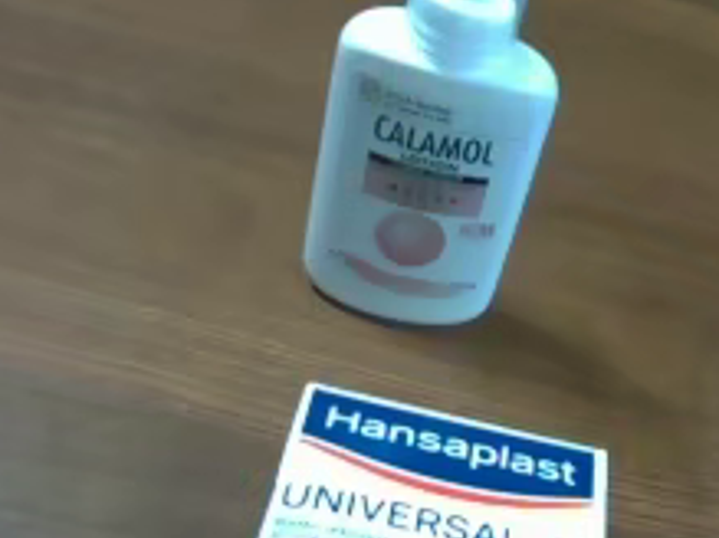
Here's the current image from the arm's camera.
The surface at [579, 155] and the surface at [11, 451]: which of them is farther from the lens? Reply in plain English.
I think the surface at [579, 155].
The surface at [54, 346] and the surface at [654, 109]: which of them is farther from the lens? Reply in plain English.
I think the surface at [654, 109].
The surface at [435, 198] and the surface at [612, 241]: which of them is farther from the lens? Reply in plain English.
I think the surface at [612, 241].
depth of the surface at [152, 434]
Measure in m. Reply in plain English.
About 0.303 m from the camera.
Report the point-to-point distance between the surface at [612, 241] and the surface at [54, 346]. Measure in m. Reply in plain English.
0.203 m
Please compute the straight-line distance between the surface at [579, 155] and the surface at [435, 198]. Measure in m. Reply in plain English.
Looks like 0.156 m.
